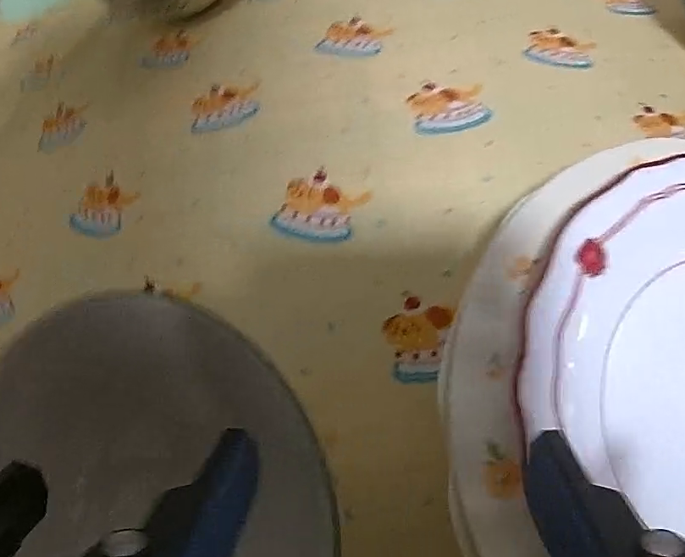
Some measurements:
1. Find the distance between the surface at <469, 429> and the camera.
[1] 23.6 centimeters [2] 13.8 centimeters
[2]
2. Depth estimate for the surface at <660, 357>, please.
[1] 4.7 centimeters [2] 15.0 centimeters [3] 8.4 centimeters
[2]
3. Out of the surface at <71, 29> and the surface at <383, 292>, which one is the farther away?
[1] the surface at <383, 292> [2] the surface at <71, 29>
[2]
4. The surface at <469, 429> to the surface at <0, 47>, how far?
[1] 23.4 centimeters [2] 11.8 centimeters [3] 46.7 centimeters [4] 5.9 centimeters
[3]
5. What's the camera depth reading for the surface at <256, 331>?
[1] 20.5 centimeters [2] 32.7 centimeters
[1]
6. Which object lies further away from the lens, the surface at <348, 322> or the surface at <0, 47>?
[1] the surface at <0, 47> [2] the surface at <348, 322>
[1]
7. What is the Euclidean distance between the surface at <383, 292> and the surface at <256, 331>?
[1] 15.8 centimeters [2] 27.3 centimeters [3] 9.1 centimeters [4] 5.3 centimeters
[4]
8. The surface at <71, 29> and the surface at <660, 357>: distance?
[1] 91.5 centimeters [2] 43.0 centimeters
[2]
